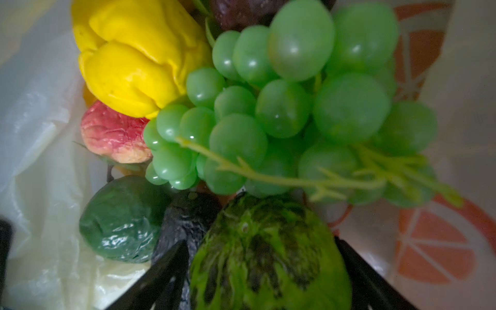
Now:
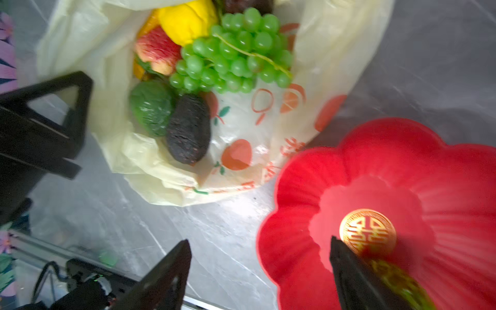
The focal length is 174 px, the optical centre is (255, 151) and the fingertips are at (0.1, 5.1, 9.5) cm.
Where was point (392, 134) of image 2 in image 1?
out of view
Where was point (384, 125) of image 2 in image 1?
out of view
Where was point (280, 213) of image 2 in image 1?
out of view
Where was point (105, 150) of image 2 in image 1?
out of view
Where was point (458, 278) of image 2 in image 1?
out of view
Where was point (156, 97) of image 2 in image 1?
[121, 222]
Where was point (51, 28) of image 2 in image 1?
out of view
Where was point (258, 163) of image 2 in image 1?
out of view
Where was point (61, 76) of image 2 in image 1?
out of view
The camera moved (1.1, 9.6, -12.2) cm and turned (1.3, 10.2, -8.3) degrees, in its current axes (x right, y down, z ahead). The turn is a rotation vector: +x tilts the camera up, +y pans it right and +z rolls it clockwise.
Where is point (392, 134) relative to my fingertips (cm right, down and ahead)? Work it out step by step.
In image 1: out of view, so can't triangulate
Depth by eye ≈ 16.3 cm
Right of the camera = (x - centre x) * depth / focal length = (392 - 255) * 16.3 / 174 = 12.8 cm
Down from the camera = (y - centre y) * depth / focal length = (134 - 151) * 16.3 / 174 = -1.6 cm
From the fingertips = (right, down, depth) - fingertips = (12.8, -1.6, 16.3) - (0.1, 5.1, 9.5) = (12.7, -6.7, 6.8) cm
Would the fingertips close on that exact spot? no
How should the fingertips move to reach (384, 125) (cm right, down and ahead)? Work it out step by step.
In image 1: out of view, so can't triangulate
Depth by eye ≈ 15.9 cm
Right of the camera ≈ 11.8 cm
Down from the camera ≈ -2.1 cm
From the fingertips = (right, down, depth) - fingertips = (11.8, -2.1, 15.9) - (0.1, 5.1, 9.5) = (11.7, -7.2, 6.4) cm
Would the fingertips close on that exact spot? no
